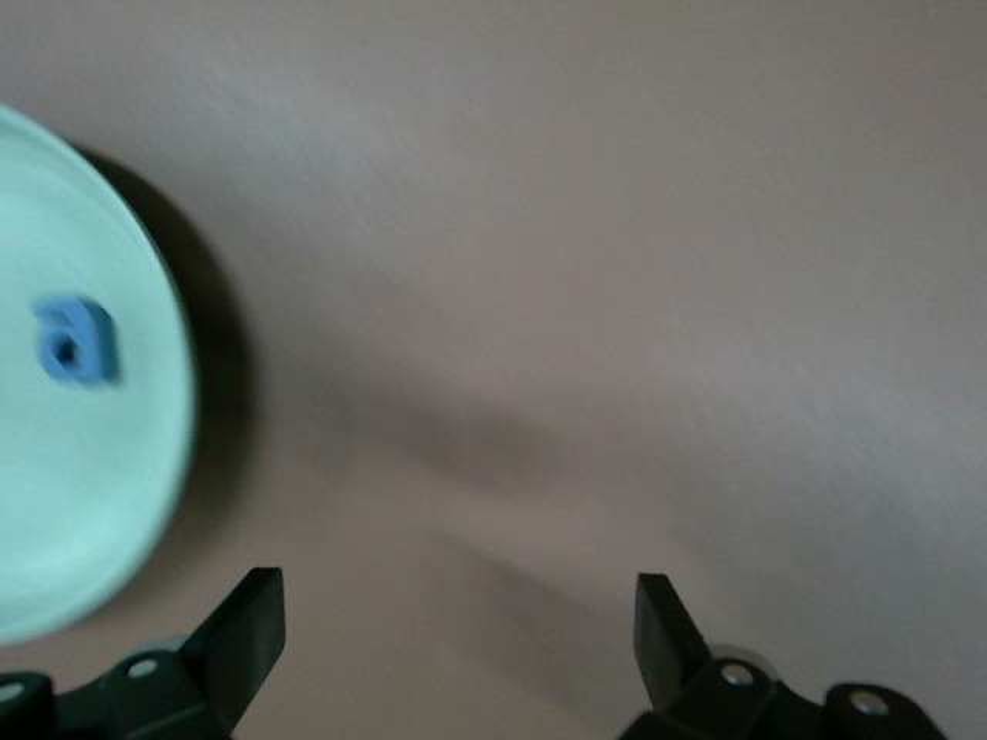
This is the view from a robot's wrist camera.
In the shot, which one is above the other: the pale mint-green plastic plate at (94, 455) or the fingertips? The pale mint-green plastic plate at (94, 455) appears above the fingertips in the shot.
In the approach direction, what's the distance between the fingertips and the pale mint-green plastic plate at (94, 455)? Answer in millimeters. Something like 73 mm.
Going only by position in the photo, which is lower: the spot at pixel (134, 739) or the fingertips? In the photo, the spot at pixel (134, 739) appears lower than the fingertips.
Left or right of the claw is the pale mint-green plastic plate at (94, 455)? From what I can see, left.
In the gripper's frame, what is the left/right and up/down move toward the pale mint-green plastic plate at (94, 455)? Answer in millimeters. It's 150 mm left and 25 mm up in the gripper's frame.
